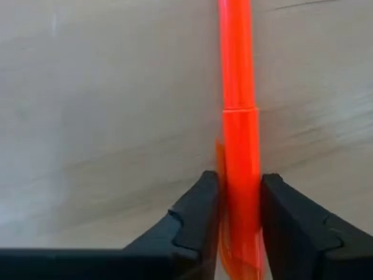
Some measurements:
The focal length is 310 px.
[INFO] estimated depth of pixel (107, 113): 4.5 inches.
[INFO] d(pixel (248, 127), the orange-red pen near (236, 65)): 0.8 inches.
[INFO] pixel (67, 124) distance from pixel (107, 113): 0.6 inches.
